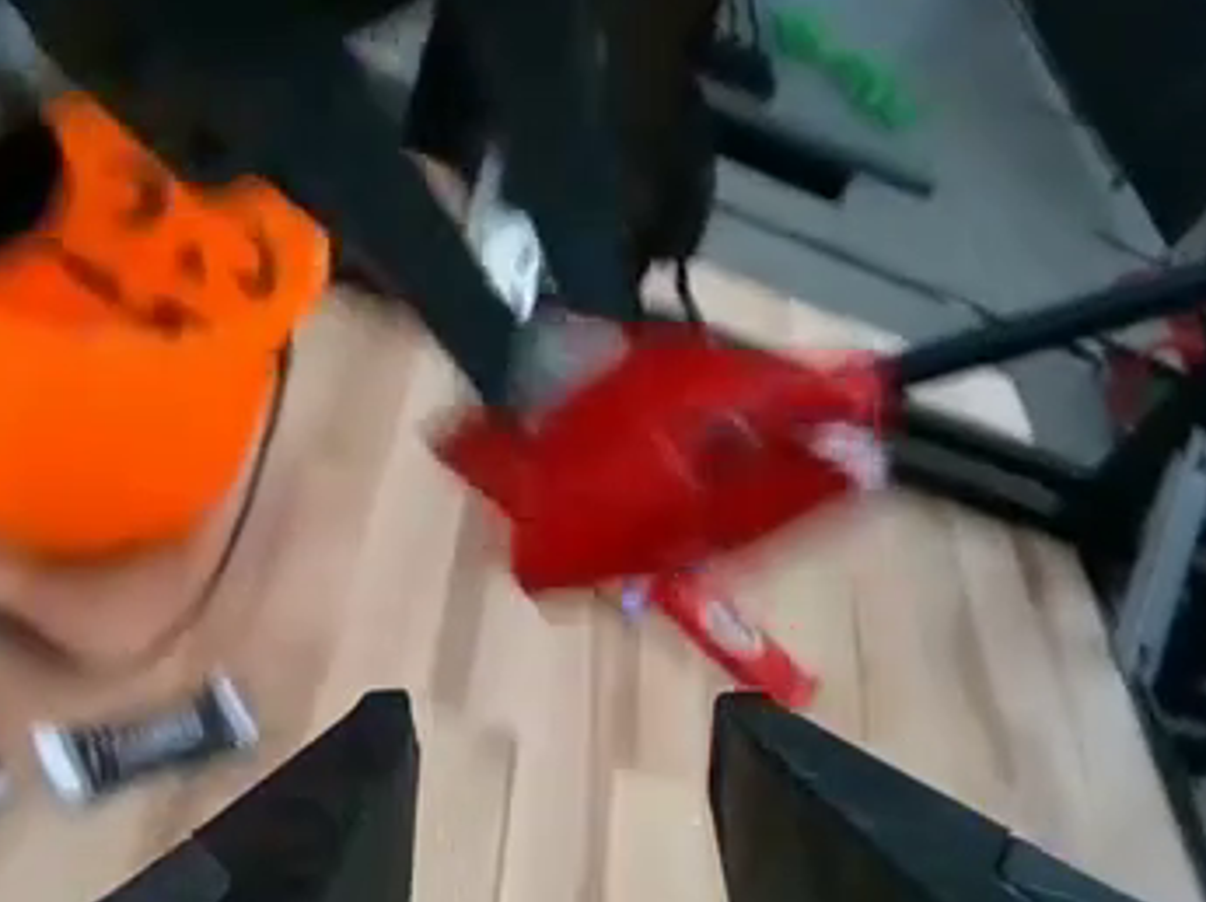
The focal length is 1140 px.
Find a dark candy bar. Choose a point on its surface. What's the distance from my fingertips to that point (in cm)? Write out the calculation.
Where the fingertips would meet: pixel (569, 741), depth ≈ 11.0 cm
Dark candy bar: pixel (99, 756), depth ≈ 42.1 cm
Ahead = object depth - fingertip depth = 42.1 - 11.0 = 31.1 cm
Right of the fingertips ≈ -14.6 cm
Down from the fingertips ≈ 6.1 cm
Straight-line distance = √(ahead² + right² + down²) = √(31.1² + (-14.6)² + 6.1²) = 34.9 cm
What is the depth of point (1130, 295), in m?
0.627
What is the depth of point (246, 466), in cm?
55.1
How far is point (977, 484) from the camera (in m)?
0.731
